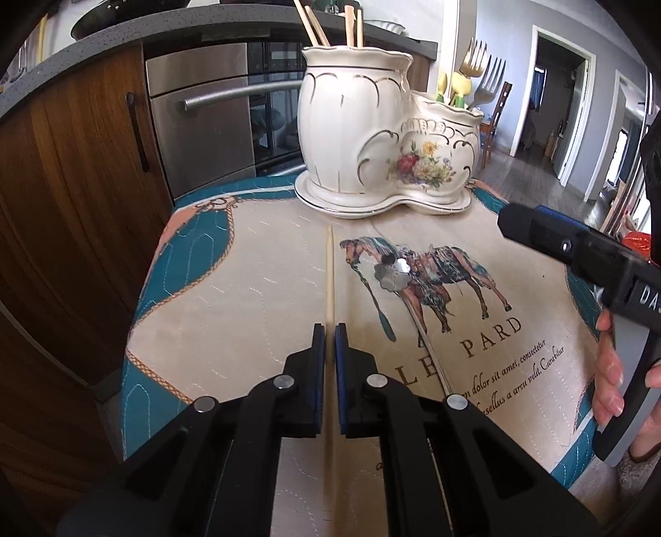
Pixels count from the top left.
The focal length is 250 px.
(1) So is the point at [248, 278] further from the camera than 0.3m, would you say?
Solution: Nope
(2) Depth to the printed cloth at [248, 289], please. I need it in meters. Roughly is fine. Reply in plain English.
Solution: The distance from the camera to the printed cloth at [248, 289] comes out to 0.17m.
(3) Looking at this photo, what's the depth of the pale wooden chopstick at [329, 281], in meters? Roughly is fine. Reply in plain English.
Solution: The estimated depth of the pale wooden chopstick at [329, 281] from the camera is 0.17m.
(4) What distance is there between the ceramic holder at [360, 136] and the pale wooden chopstick at [329, 281], in meters? Roughly is fine. Reply in plain English.
Solution: The distance from the ceramic holder at [360, 136] to the pale wooden chopstick at [329, 281] is 0.10m.
(5) Estimate the camera's range to the metal spoon at [393, 271]. I need it in meters. Roughly is fine. Reply in plain English.
Solution: By my estimate, the metal spoon at [393, 271] is 0.18m from the camera.
(6) Looking at this photo, is the ceramic holder at [360, 136] or the oven at [207, 116] farther from where the picture was taken? Reply in plain English.
Solution: Of the two, the ceramic holder at [360, 136] and the oven at [207, 116], the farther is the oven.
(7) The point at [142, 217] and the point at [526, 152]: which of them is farther from the lens? Reply in plain English.
Solution: Looking at the point at [142, 217] and the point at [526, 152], the one further back is the point at [526, 152].
(8) Measure the straight-line distance from the metal spoon at [393, 271] to the point at [210, 289]. I need it in meters. Roughly is fine. Reply in plain English.
Solution: Measured in 3D, the distance from the metal spoon at [393, 271] to the point at [210, 289] is 0.13m.
